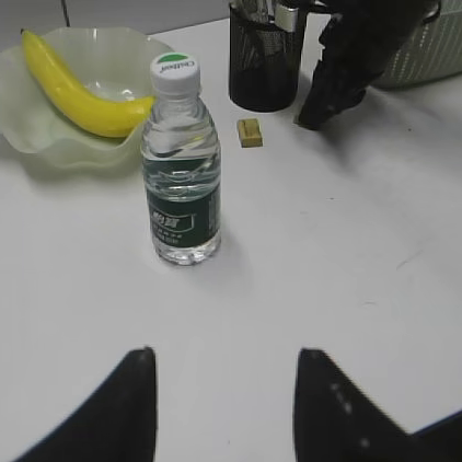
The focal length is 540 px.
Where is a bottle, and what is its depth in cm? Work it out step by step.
Location: (182, 175)
Opposite edges: (141, 158), (220, 158)
Apparent size = 220 - 141 = 79 px
Physical size ≈ 5.6 cm
Depth = focal length * physical size / apparent size = 540 * 5.6 / 79 = 38.3 cm
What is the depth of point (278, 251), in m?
0.458
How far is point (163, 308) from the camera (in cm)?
42.0
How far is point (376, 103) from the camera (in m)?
0.599
